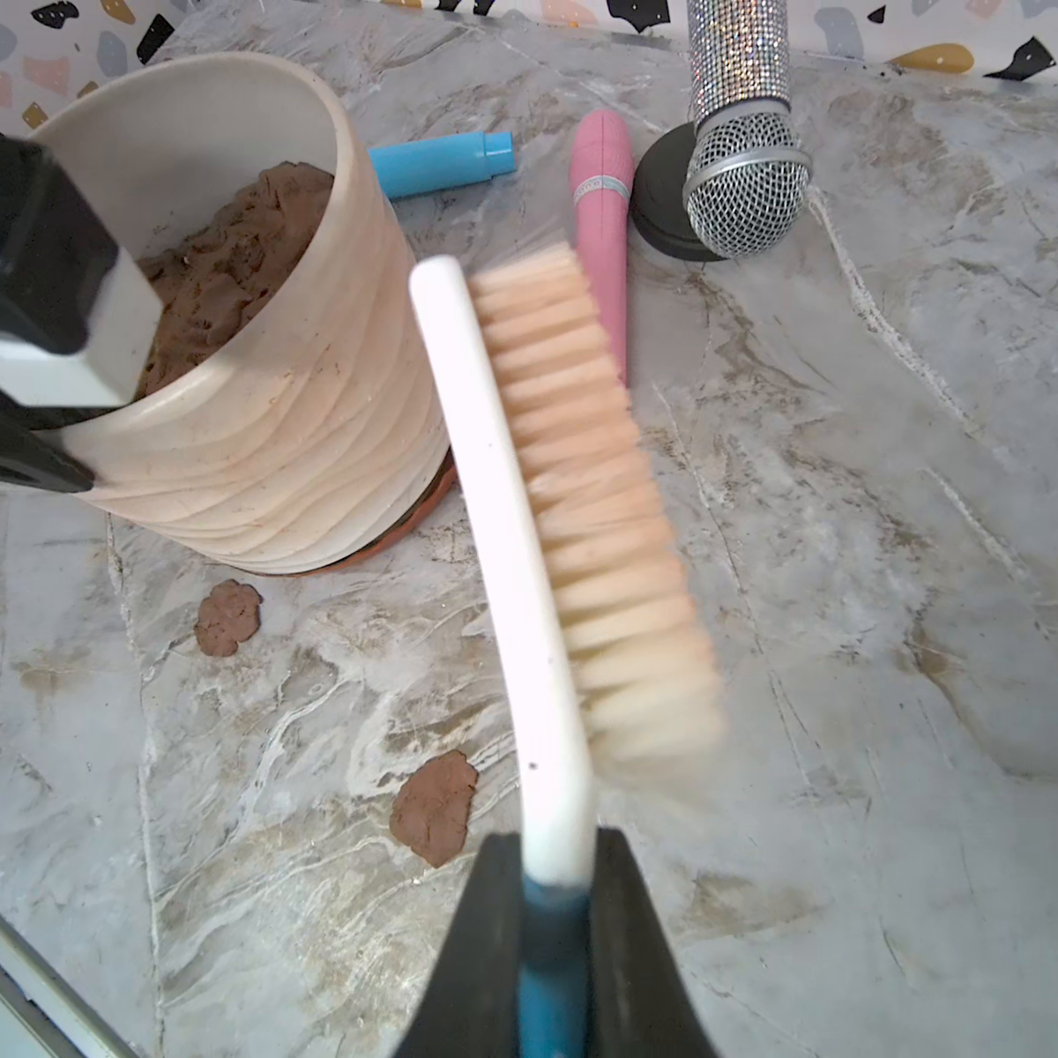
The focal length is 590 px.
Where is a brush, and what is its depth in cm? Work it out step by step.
Position in the image: (612, 685)
Edges: (500, 658), (701, 629)
Apparent size = √((701 − 500)² + (658 − 629)²) = 203 px
Actual size ≈ 3.1 cm
Distance = focal length × actual size / apparent size = 590 × 3.1 / 203 = 9.0 cm
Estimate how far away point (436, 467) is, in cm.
34.2
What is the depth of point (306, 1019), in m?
0.284
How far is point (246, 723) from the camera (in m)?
0.343
